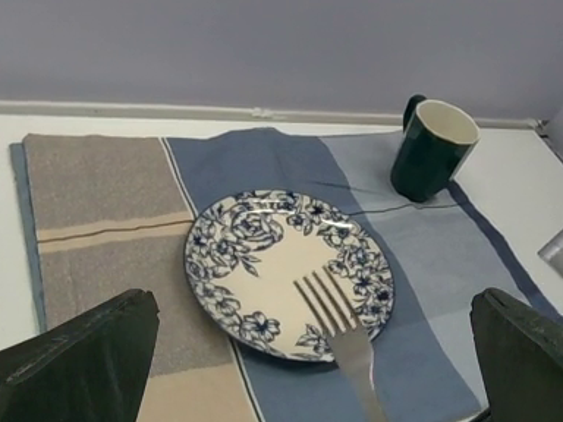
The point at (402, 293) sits 60.3 centimeters from the camera.
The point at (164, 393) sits 46.5 centimeters from the camera.
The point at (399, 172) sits 71.3 centimeters from the camera.
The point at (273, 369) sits 50.3 centimeters from the camera.
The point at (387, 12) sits 73.3 centimeters from the camera.
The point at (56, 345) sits 10.6 centimeters from the camera.
